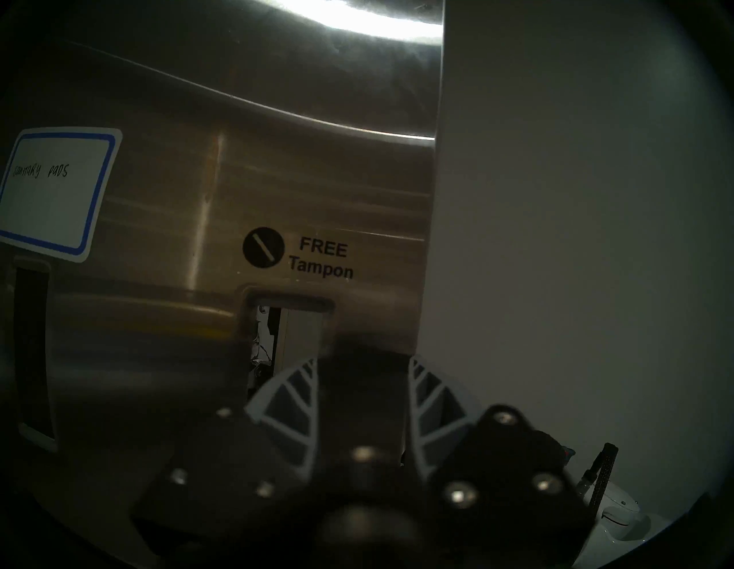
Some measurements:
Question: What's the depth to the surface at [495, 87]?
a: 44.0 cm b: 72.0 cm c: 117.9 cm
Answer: a

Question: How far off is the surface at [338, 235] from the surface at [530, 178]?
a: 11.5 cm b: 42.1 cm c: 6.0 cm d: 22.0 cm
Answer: b

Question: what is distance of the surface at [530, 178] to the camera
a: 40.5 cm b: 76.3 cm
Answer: a

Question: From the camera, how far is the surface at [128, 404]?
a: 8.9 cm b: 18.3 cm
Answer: a

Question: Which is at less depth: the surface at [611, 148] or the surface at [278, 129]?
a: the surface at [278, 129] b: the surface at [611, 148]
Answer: a

